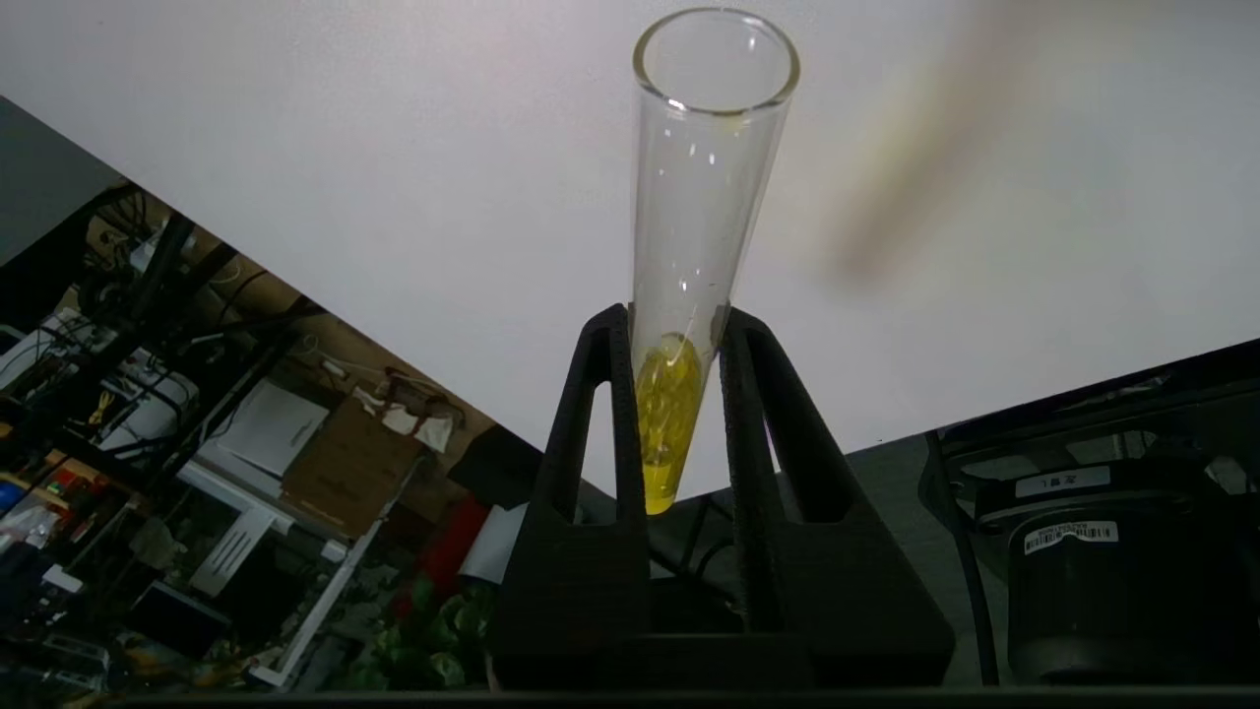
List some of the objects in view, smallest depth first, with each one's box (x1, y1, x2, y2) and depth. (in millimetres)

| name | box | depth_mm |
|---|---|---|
| green plant | [339, 574, 494, 690] | 1996 |
| cardboard box | [282, 397, 423, 538] | 2208 |
| red object | [415, 495, 490, 603] | 2349 |

